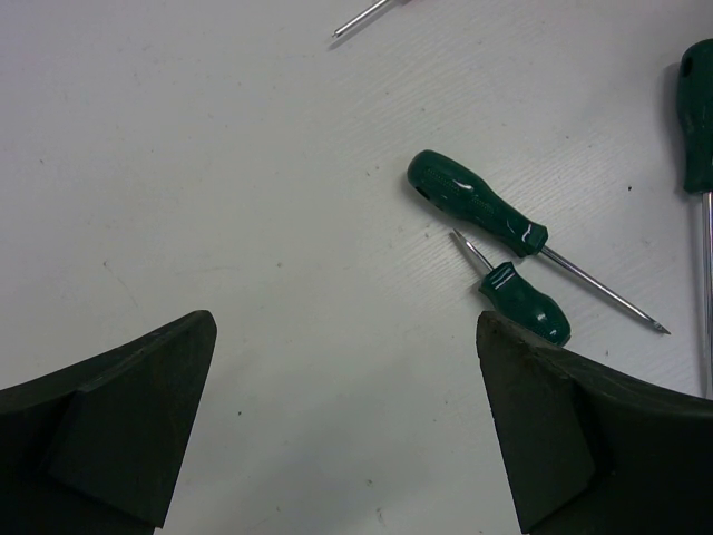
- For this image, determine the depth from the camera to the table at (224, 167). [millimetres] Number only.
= 303
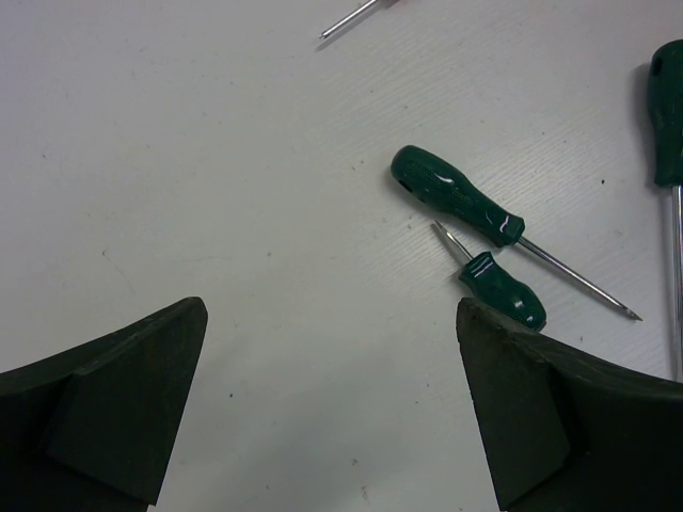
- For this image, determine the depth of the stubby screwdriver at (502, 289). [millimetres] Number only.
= 259
